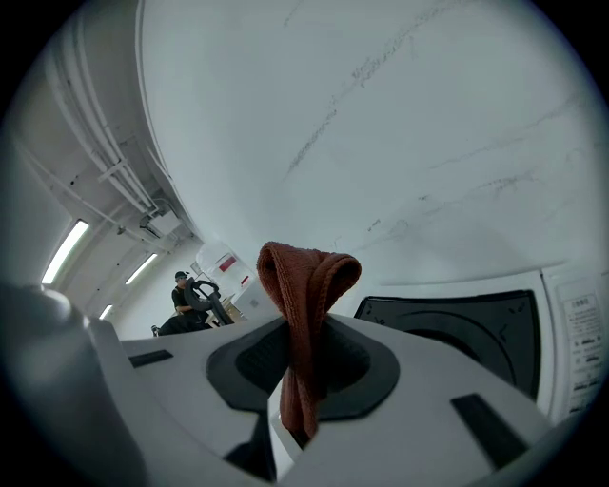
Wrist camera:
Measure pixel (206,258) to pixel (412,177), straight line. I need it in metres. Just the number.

1.321

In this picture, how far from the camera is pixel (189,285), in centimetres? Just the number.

54.4

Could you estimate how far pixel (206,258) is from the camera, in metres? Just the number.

1.042

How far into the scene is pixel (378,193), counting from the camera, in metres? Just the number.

0.145

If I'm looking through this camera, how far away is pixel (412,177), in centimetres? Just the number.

11.1

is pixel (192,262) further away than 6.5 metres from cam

No

